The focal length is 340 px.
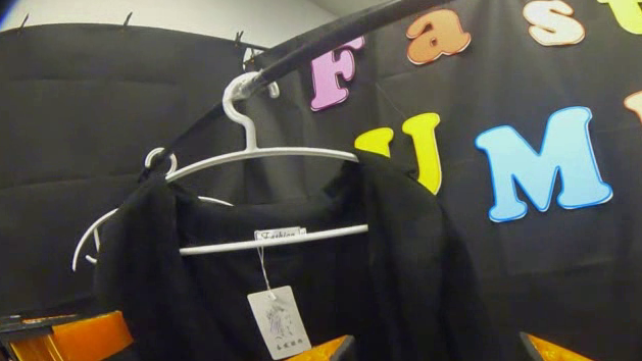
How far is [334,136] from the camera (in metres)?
1.143

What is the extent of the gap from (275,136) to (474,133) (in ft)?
2.626

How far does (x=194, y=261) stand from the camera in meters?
0.323

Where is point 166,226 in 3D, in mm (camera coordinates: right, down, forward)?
(-169, 49, 318)

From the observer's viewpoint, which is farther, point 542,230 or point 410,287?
point 542,230

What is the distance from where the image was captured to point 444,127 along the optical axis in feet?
2.908

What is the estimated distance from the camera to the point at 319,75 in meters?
1.236

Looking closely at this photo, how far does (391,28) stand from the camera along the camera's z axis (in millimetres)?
1090

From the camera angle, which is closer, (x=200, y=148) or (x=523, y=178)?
(x=523, y=178)

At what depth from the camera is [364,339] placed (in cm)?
32.0

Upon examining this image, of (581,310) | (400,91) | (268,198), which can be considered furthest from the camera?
(268,198)

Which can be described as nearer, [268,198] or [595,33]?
[595,33]

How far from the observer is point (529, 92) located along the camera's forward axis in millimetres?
736

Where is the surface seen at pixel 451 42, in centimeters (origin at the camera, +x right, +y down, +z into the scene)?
(38.9, -53.1, 92.8)

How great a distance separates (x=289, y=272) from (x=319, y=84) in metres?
1.042

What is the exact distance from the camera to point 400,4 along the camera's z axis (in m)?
0.204

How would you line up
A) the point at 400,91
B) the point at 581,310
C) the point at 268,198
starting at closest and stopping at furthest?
the point at 581,310, the point at 400,91, the point at 268,198

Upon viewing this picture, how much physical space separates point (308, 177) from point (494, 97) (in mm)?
699

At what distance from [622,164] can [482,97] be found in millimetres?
452

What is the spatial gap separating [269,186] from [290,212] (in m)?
0.964

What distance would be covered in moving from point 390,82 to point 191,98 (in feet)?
2.844

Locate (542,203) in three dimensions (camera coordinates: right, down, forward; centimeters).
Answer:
(54.5, 6.0, 67.0)

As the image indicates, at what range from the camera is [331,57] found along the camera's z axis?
1219mm
